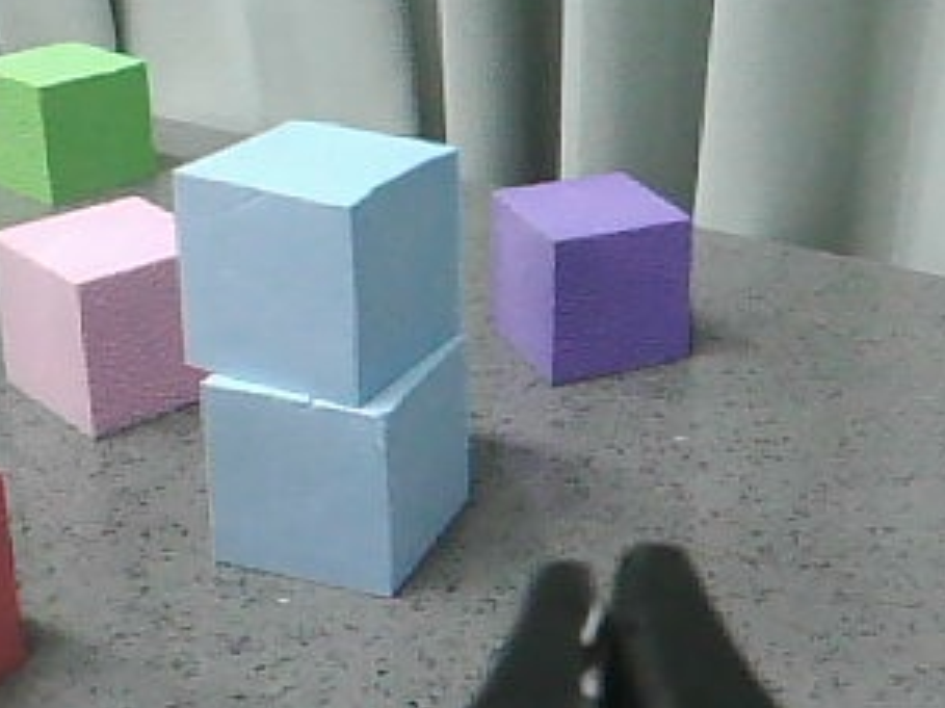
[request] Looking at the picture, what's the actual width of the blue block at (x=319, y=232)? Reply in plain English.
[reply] 8.0cm
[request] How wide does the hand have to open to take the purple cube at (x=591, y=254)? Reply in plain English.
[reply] Looks like 7.7cm.
